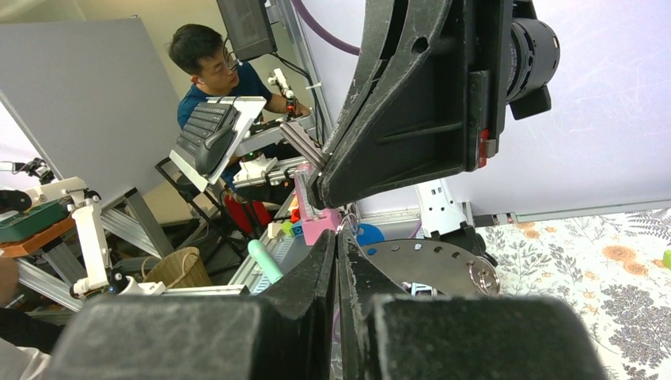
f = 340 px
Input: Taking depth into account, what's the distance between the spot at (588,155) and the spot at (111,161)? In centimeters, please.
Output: Straight line: 223.7 cm.
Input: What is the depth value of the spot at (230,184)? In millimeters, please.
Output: 1604 mm, roughly.
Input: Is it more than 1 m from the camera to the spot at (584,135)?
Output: No.
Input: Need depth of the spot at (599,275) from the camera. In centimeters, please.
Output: I'd estimate 56.2 cm.
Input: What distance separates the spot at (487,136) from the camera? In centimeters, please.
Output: That's 17.5 cm.
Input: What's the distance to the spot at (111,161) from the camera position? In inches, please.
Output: It's 77.5 in away.
